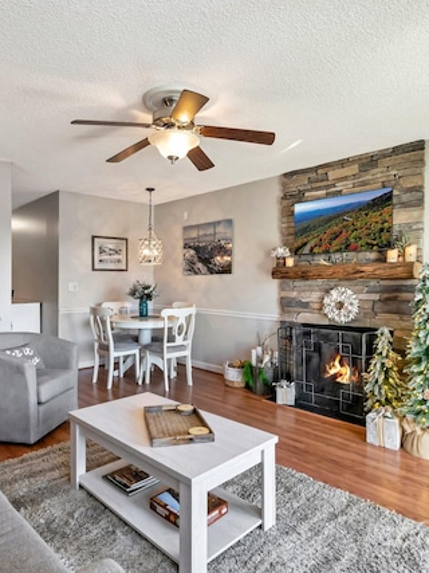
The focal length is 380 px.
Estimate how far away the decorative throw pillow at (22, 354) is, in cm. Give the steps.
Opposite edges: (3, 349), (44, 368)
Physical size ≈ 39.5 cm
Apparent size = √((44 - 3)² + (368 - 349)²) = 45 px
Depth = focal length × physical size / apparent size = 380 × 39.5 / 45 = 333.6 cm
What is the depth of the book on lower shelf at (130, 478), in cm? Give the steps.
Opposite edges: (103, 477), (156, 482)
Physical size ≈ 30.1 cm
Apparent size = √((156 - 103)² + (482 - 477)²) = 53 px
Depth = focal length × physical size / apparent size = 380 × 30.1 / 53 = 215.8 cm
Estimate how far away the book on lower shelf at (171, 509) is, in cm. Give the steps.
Opposite edges: (149, 503), (227, 513)
Physical size ≈ 39.3 cm
Apparent size = √((227 - 149)² + (513 - 503)²) = 79 px
Depth = focal length × physical size / apparent size = 380 × 39.3 / 79 = 189.0 cm
